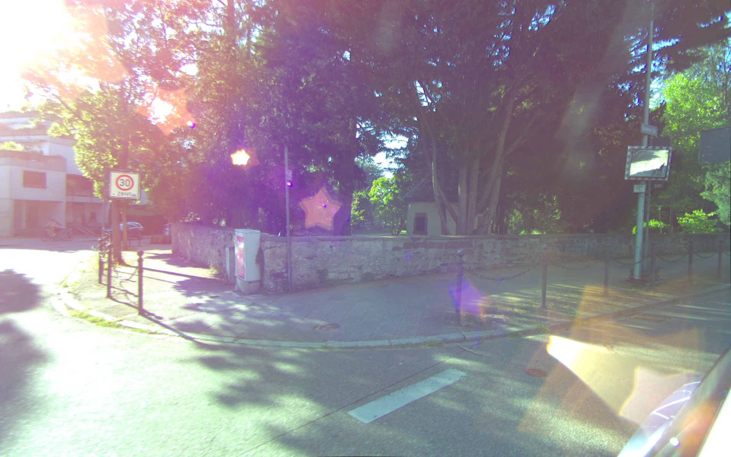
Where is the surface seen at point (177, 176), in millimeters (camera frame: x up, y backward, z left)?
(1822, -14933, 7214)

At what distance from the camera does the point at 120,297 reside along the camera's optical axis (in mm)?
7608

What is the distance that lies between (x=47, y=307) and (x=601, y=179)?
58.3 ft

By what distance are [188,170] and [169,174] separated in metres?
0.84

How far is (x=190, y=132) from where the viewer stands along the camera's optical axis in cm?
1246

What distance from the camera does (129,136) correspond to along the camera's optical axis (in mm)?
11110

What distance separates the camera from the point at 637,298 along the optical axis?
7080 mm

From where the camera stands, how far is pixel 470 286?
7.95 metres

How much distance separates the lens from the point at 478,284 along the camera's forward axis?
26.8 feet

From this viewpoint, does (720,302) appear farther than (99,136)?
No

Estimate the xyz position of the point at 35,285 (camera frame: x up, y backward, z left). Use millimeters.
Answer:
(-1439, -9176, 7904)

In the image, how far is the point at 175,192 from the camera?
13441 mm

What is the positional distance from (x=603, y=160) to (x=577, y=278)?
1051 centimetres

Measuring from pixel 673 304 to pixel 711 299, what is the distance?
4.45 feet

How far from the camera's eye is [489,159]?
42.1 ft

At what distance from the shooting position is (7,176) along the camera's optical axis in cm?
3222

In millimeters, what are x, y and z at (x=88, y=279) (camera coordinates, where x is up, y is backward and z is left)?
(-1370, -9678, 6957)

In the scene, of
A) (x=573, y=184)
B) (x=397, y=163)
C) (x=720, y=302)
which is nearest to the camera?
(x=720, y=302)

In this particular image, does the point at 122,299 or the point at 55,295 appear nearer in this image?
the point at 122,299

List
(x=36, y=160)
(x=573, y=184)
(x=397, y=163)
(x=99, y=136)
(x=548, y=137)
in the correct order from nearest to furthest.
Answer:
(x=99, y=136), (x=548, y=137), (x=397, y=163), (x=573, y=184), (x=36, y=160)

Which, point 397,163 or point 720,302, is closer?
point 720,302

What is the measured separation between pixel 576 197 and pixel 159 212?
65.4 feet

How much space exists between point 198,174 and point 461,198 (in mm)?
10095
